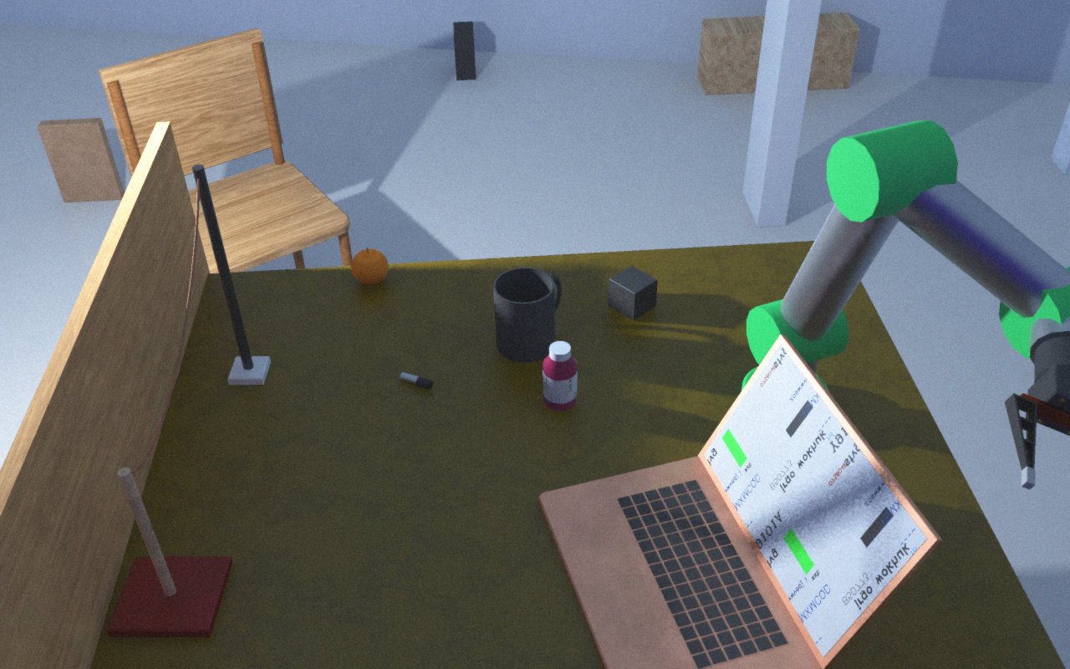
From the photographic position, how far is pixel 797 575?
121.3cm

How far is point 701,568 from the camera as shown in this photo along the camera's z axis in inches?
49.79

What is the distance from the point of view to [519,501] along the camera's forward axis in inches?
53.95

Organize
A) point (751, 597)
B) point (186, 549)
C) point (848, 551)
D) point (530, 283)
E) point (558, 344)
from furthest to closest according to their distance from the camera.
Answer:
point (530, 283) → point (558, 344) → point (186, 549) → point (751, 597) → point (848, 551)

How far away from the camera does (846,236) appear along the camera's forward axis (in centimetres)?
119.5

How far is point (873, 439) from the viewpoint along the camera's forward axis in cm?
144.7

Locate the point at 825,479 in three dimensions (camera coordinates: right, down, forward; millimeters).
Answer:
(337, 168, 1203)

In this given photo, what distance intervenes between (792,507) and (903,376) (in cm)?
41.6

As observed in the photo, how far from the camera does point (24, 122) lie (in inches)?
163.44

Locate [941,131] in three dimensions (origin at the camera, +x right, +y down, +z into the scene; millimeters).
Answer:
(438, -218, 1115)

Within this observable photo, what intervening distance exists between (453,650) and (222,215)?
183.6 cm

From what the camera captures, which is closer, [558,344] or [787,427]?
[787,427]

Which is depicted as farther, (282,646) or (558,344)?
(558,344)

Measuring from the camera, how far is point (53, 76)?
4.476 meters

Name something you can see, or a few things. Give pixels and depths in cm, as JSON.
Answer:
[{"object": "mug", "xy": [528, 320], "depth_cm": 153.6}, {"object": "laptop", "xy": [743, 538], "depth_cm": 130.1}]

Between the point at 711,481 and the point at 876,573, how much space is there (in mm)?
300

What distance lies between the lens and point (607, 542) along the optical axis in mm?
1300

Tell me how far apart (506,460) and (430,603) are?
251 mm
